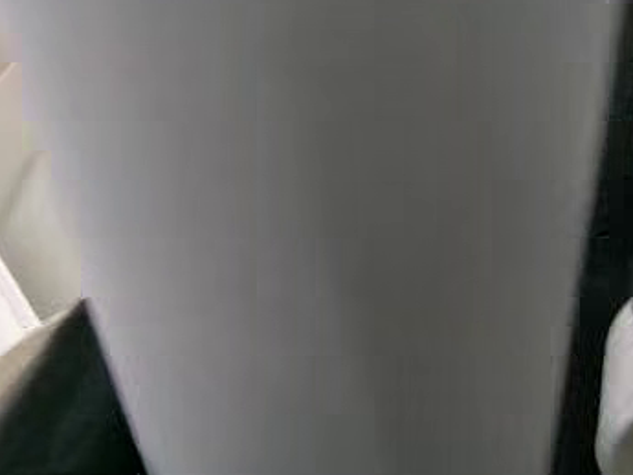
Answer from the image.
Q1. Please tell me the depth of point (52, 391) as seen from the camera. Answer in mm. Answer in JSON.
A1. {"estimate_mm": 65}

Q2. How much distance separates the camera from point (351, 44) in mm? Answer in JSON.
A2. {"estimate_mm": 48}

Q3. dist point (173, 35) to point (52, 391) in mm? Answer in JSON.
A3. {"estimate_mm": 34}

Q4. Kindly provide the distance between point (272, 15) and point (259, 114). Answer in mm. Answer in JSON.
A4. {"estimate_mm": 7}

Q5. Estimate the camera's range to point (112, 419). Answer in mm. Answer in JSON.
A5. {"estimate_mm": 63}

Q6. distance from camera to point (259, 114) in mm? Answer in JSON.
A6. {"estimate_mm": 50}

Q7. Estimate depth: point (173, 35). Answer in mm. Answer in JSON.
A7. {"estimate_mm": 48}

